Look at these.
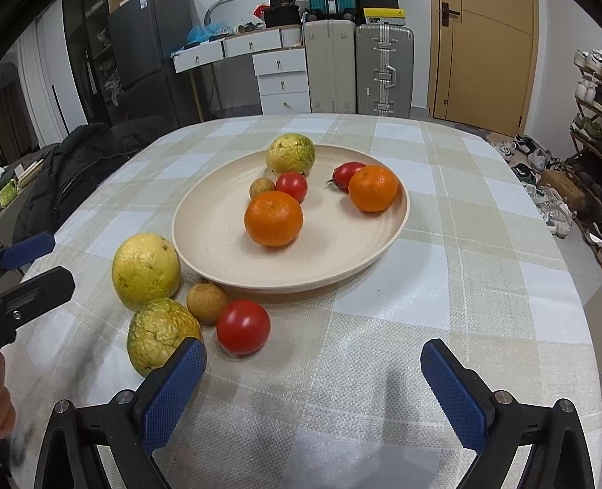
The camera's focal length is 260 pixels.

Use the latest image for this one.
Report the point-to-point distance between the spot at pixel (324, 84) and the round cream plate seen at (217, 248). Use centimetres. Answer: 163.2 cm
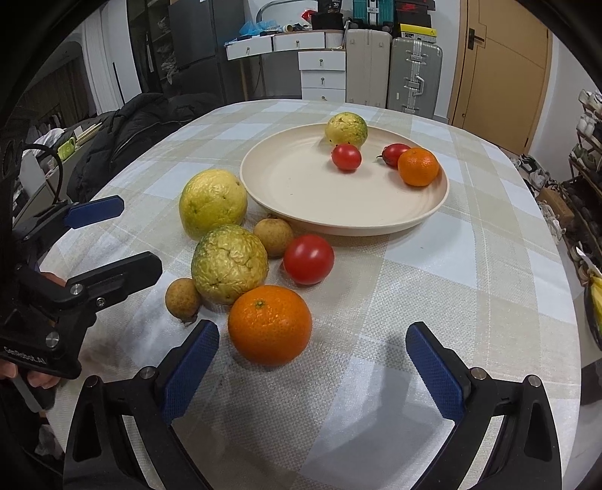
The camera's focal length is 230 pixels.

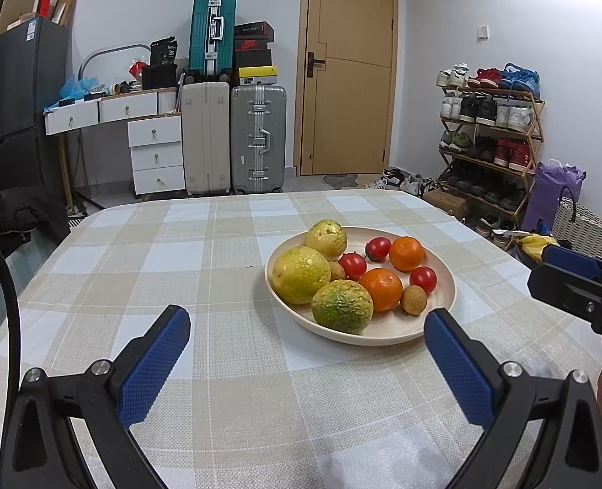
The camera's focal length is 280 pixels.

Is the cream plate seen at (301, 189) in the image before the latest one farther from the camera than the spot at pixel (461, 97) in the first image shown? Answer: no
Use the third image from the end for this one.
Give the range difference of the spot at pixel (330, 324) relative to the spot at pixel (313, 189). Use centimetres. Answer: -9.9 cm
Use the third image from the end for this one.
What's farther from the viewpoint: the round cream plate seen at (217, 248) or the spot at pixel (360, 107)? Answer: the spot at pixel (360, 107)
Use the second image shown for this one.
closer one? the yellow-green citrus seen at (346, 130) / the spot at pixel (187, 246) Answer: the spot at pixel (187, 246)
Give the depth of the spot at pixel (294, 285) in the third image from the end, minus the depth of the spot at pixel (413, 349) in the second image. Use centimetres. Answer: 4.2 cm
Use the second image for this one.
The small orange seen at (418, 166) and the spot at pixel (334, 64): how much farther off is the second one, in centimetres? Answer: 99.4 cm
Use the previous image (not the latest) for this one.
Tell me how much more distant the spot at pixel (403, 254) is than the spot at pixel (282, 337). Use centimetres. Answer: 6.5 cm
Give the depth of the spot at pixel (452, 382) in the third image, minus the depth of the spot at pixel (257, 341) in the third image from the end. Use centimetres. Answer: -5.2 cm
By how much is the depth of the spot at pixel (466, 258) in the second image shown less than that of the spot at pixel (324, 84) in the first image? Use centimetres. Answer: 129.5 cm
